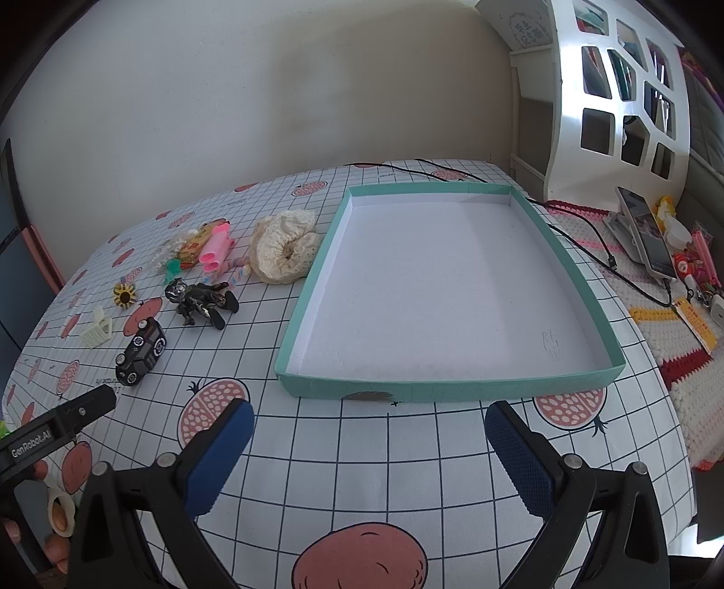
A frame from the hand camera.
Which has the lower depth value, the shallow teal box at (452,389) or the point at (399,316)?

shallow teal box at (452,389)

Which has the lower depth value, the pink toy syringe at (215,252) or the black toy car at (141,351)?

black toy car

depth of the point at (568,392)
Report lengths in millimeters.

145

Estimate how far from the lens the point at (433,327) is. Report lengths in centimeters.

20.1

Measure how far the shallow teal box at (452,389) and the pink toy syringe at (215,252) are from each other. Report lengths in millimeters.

272

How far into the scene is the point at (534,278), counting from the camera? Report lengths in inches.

8.8

